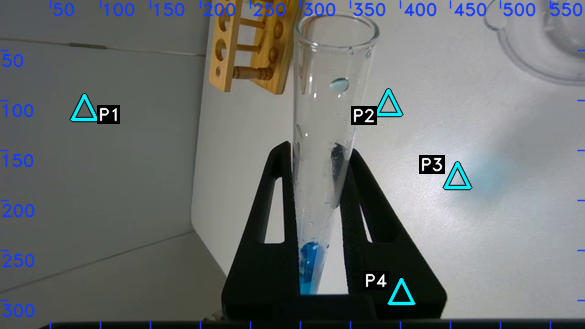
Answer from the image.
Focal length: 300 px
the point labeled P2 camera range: 27.3 centimeters.
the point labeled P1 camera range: 44.9 centimeters.
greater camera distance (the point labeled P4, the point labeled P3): The point labeled P3.
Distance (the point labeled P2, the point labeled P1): 44.4 centimeters.
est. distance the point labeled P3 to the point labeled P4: 20.3 centimeters.
